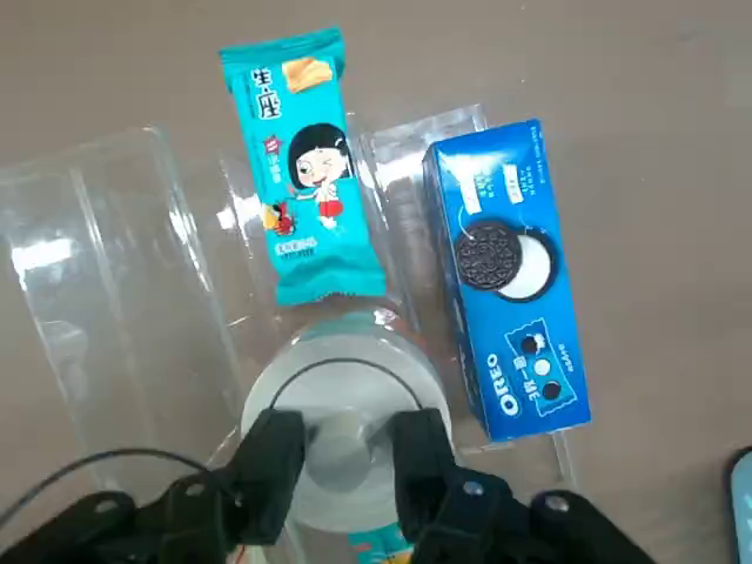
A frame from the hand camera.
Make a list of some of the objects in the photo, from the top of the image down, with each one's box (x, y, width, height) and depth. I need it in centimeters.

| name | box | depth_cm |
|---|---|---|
| teal snack packet | [220, 28, 167, 278] | 20.1 |
| clear plastic tray | [363, 106, 214, 392] | 32.5 |
| blue Oreo box | [424, 120, 167, 321] | 24.8 |
| clear plastic tray | [0, 128, 241, 370] | 32.9 |
| clear plastic tray | [182, 135, 235, 256] | 32.7 |

